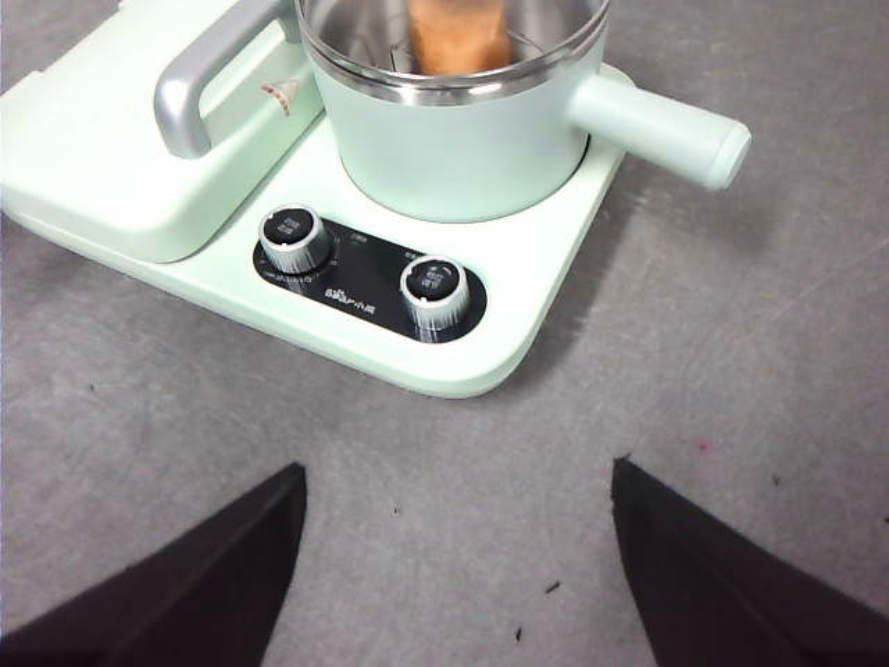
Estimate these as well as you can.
Report the distance the steamer at column 459, row 139 lies ahead of the fingertips along the gripper's heading.
Answer:
It's 0.207 meters.
Let me know the depth of the orange-brown potato at column 459, row 34.
Answer:
0.315 meters, roughly.
Up or down, in the image from the gripper's camera, to point the fingers at the steamer at column 459, row 139?
Answer:
That's a move up.
Based on the wrist camera, what up or down move of the end effector aligns it with the orange-brown potato at column 459, row 34?
Answer:
0.097 meters up in the wrist view.
